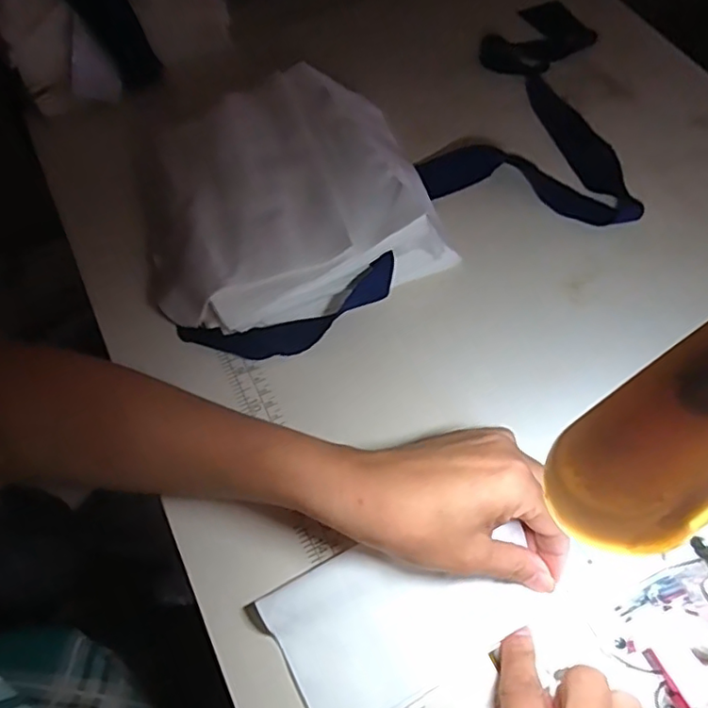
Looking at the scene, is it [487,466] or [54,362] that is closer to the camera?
[487,466]

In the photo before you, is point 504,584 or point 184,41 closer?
point 504,584

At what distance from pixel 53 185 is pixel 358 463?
16.93 inches

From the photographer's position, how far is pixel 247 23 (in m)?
0.560

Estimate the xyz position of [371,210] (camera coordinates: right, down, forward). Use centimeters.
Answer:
(1.2, -9.0, 38.3)

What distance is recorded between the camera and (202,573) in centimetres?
31.9

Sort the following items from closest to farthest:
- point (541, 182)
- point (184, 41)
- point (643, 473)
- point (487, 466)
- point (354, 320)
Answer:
point (643, 473) < point (487, 466) < point (354, 320) < point (541, 182) < point (184, 41)

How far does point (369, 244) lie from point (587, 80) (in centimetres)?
29.6

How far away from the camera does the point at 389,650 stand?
0.295 meters

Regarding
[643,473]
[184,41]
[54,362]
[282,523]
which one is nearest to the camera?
[643,473]

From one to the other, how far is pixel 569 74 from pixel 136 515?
0.743 m

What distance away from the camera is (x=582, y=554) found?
0.319 m

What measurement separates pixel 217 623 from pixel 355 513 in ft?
0.369

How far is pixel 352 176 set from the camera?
1.313ft

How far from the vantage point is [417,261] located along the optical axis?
1.312ft

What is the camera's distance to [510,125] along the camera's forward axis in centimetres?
49.7

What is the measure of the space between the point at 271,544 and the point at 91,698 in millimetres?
212

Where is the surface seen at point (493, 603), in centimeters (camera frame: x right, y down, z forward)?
(7.6, 13.6, 30.5)

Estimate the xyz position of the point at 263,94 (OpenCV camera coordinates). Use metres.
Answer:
(-0.065, -0.186, 0.445)

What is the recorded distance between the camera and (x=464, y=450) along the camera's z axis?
28.3 cm

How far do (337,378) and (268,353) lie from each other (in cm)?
5.2

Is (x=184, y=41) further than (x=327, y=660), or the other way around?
(x=184, y=41)

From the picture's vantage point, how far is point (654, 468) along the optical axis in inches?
4.53
